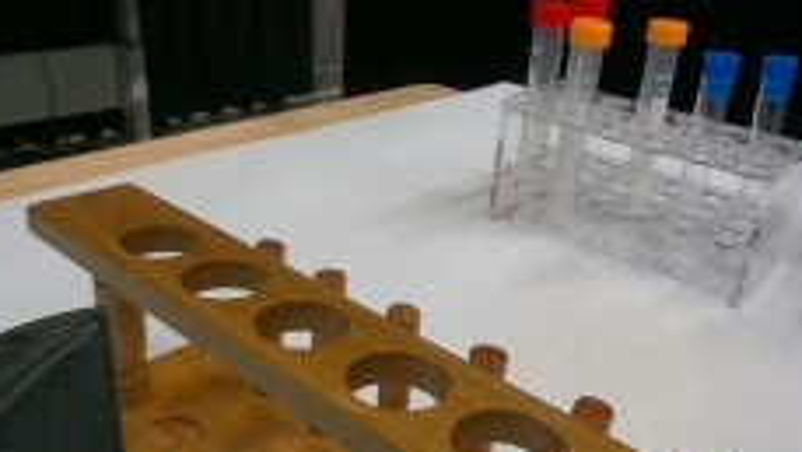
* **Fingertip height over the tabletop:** 12 centimeters
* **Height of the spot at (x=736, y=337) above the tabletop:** 0 centimeters
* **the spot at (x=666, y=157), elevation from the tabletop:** 6 centimeters
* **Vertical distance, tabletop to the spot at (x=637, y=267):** 0 centimeters
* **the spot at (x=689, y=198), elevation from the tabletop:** 4 centimeters
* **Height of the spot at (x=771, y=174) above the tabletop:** 7 centimeters
